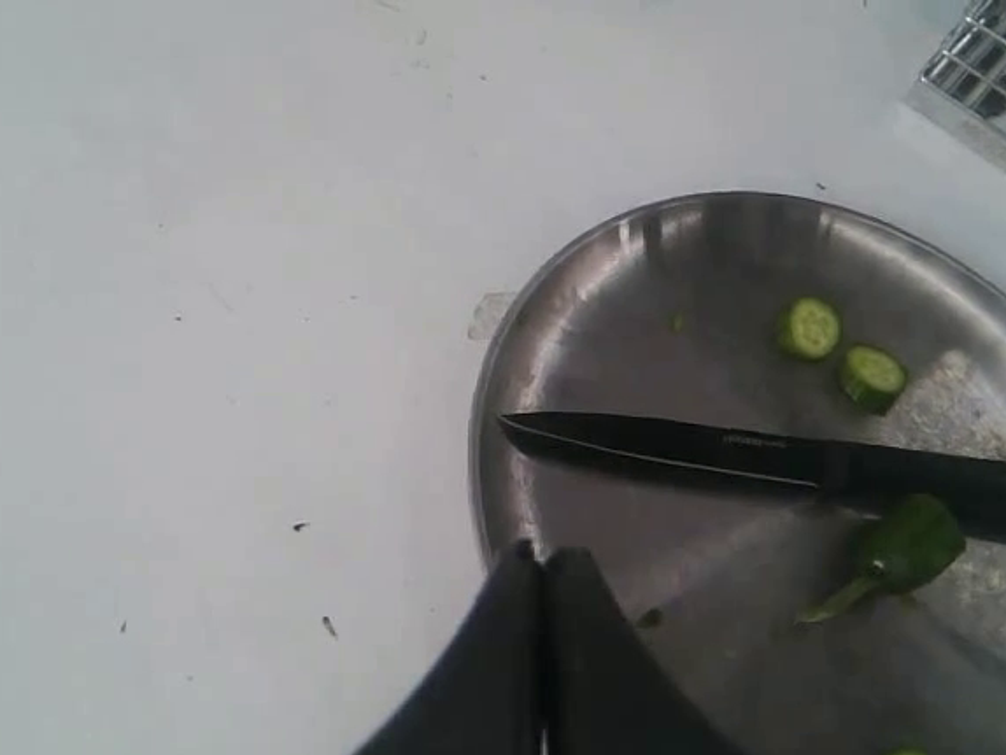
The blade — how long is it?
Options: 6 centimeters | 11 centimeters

11 centimeters

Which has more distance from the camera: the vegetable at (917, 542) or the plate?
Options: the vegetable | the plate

the plate

